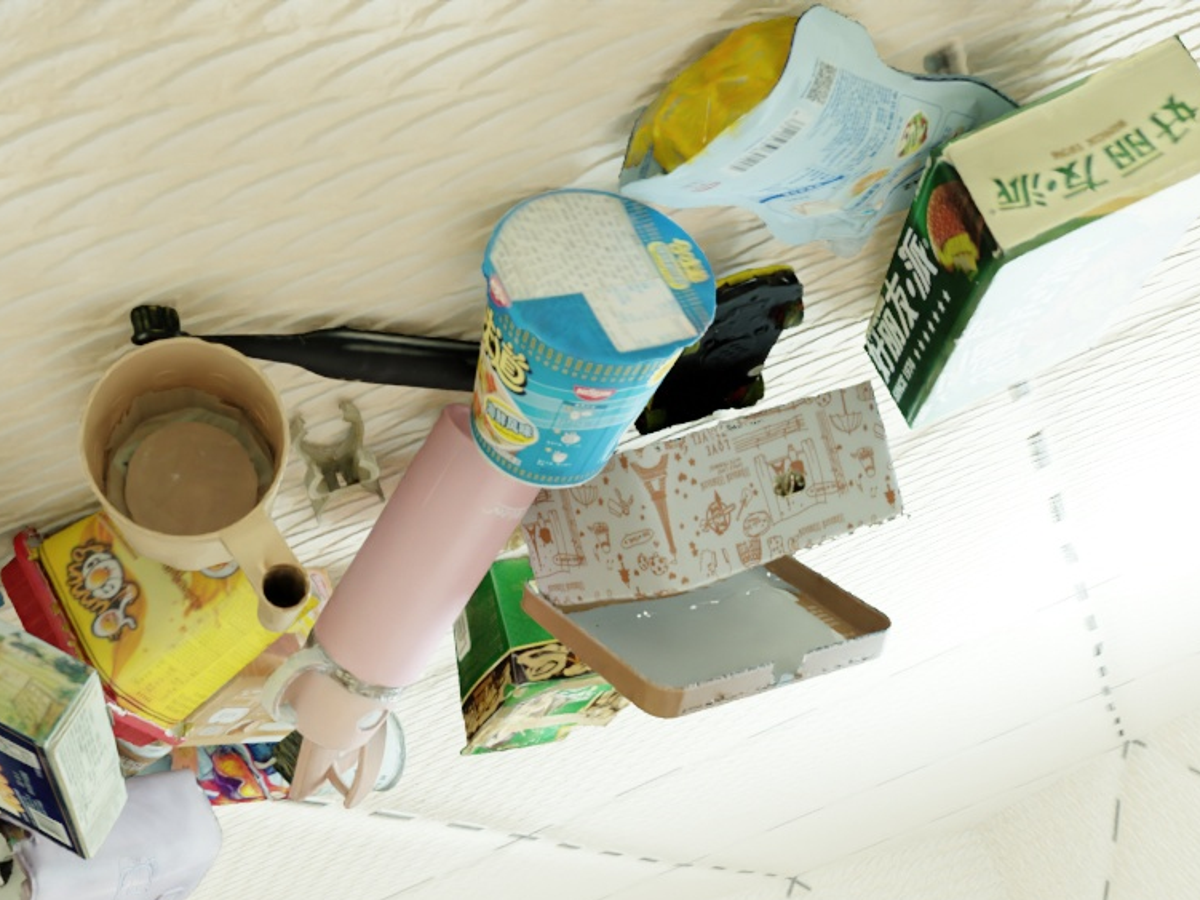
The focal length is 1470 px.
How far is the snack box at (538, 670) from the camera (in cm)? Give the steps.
Edge pixels: (524, 555), (524, 748)
True size ≈ 13.2 cm
Size in the image = 748 - 555 = 193 px
Distance from the camera = focal length · true size / size in the image = 1470 · 13.2 / 193 = 100.5 cm
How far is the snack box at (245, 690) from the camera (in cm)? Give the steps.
Edge pixels: (325, 572), (182, 747)
True size ≈ 13.7 cm
Size in the image = √((325 - 182)² + (747 - 572)²) = 226 px
Distance from the camera = focal length · true size / size in the image = 1470 · 13.7 / 226 = 89.1 cm
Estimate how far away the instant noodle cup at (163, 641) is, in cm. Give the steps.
Edge pixels: (1, 568), (292, 651)
True size ≈ 15.5 cm
Size in the image = √((292 - 1)² + (651 - 568)²) = 303 px
Distance from the camera = focal length · true size / size in the image = 1470 · 15.5 / 303 = 75.2 cm
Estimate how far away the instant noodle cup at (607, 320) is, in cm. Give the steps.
Edge pixels: (577, 188), (577, 485)
True size ≈ 13.2 cm
Size in the image = 485 - 188 = 297 px
Distance from the camera = focal length · true size / size in the image = 1470 · 13.2 / 297 = 65.3 cm
